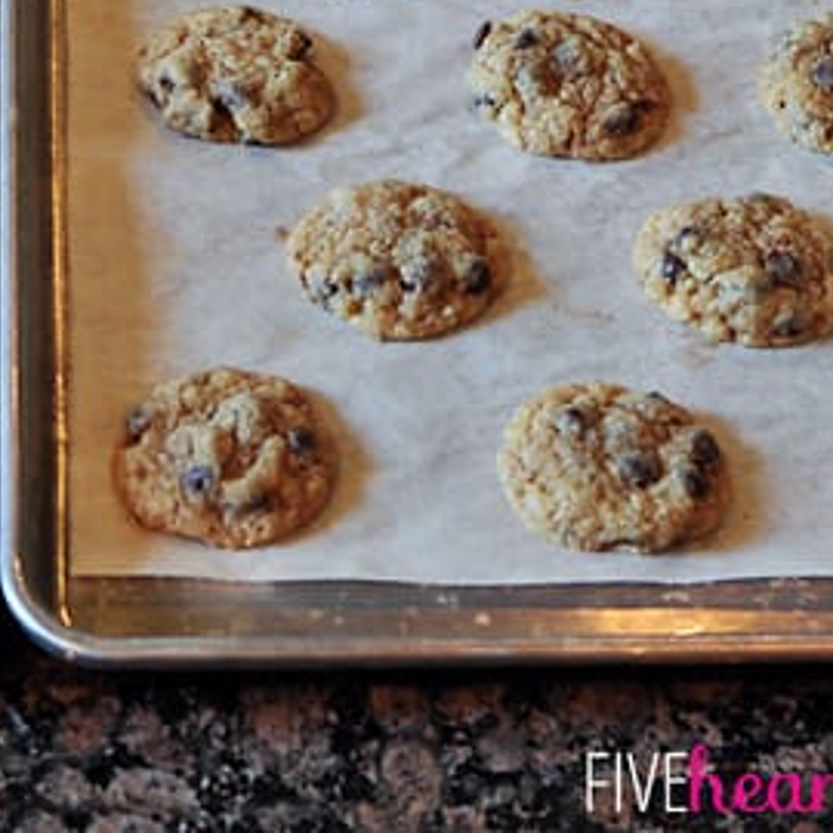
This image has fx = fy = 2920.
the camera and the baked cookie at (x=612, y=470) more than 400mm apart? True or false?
True.

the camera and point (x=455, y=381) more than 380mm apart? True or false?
True.

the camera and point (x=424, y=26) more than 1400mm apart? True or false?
False.

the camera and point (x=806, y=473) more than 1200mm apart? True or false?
False.

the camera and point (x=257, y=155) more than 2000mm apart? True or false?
False.

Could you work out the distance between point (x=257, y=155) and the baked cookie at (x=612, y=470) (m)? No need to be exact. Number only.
0.15

